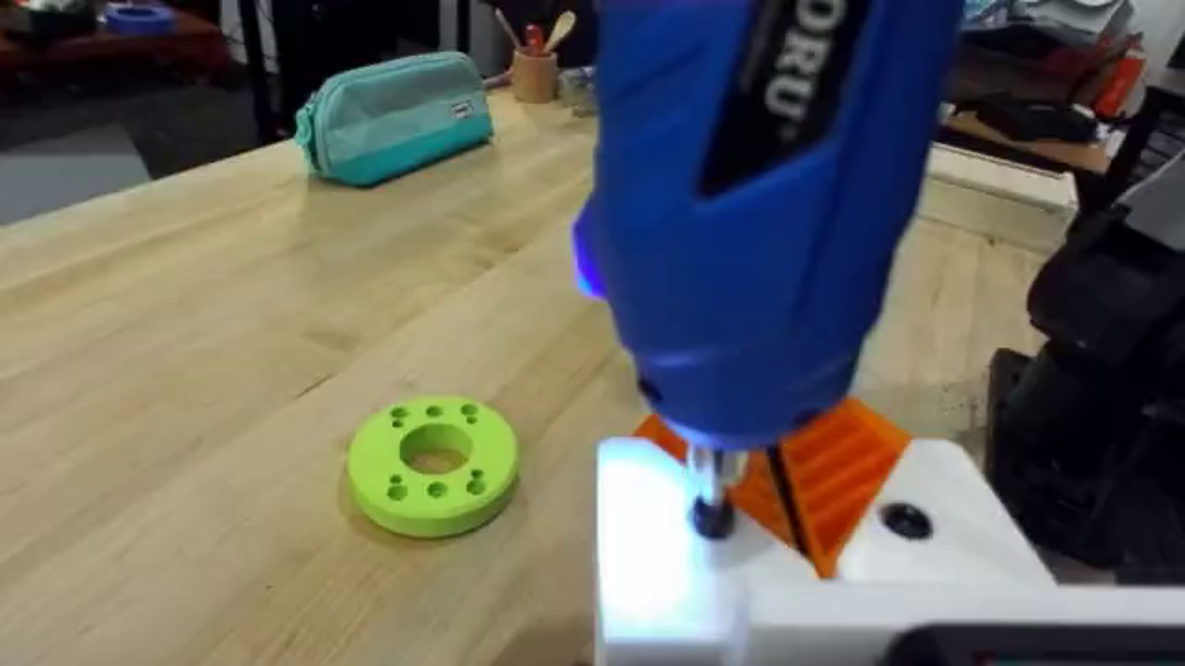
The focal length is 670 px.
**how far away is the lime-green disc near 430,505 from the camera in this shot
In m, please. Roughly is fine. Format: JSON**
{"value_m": 0.32}

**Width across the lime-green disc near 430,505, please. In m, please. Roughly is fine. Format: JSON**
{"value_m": 0.08}

